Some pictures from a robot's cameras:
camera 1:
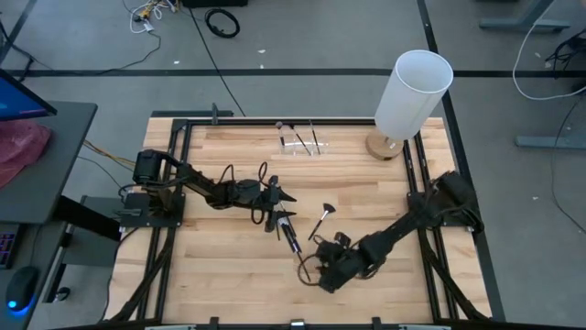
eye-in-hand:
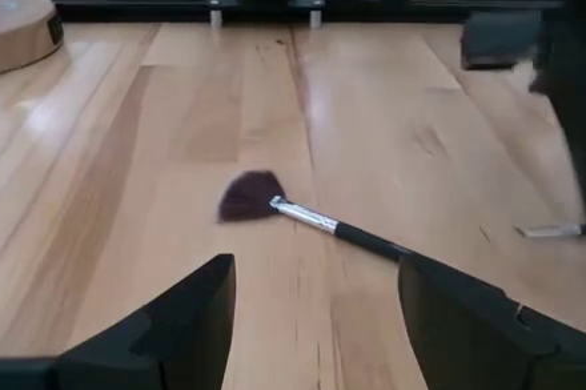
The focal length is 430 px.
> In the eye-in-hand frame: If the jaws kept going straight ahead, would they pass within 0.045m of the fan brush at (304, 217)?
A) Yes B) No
A)
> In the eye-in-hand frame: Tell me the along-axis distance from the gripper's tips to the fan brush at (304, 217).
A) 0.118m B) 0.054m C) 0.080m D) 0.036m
A)
